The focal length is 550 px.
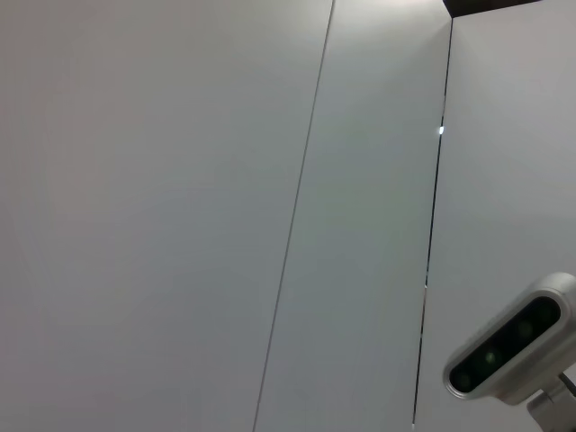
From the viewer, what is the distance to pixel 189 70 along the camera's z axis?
1.650 feet

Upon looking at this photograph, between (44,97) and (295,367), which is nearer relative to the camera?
(44,97)

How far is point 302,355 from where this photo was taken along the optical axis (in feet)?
2.094

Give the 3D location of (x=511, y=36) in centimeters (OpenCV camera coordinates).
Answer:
(42.7, -33.9, 103.0)

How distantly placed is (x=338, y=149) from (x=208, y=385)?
1.172 feet

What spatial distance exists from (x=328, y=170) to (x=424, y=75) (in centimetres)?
39.6

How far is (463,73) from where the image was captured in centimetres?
106.7

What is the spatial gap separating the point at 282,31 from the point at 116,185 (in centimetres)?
29.8

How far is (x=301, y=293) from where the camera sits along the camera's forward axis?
0.642 metres

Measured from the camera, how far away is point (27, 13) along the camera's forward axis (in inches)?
14.87

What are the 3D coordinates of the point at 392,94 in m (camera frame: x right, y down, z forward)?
(0.175, -0.197, 0.872)

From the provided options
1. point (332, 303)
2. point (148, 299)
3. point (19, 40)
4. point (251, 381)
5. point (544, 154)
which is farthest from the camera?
point (544, 154)

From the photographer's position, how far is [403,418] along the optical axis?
2.837ft

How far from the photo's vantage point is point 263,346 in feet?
1.890

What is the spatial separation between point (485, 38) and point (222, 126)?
0.737 meters

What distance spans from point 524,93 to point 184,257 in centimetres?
75.4

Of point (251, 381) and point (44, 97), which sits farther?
point (251, 381)

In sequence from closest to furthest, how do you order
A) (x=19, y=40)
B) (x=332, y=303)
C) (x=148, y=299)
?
1. (x=19, y=40)
2. (x=148, y=299)
3. (x=332, y=303)

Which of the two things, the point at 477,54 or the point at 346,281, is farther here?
the point at 477,54

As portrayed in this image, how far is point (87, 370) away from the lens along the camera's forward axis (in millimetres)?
407

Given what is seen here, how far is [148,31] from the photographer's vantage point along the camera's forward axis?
46.4cm

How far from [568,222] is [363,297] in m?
0.361

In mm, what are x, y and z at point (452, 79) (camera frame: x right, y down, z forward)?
(332, -271, 1079)
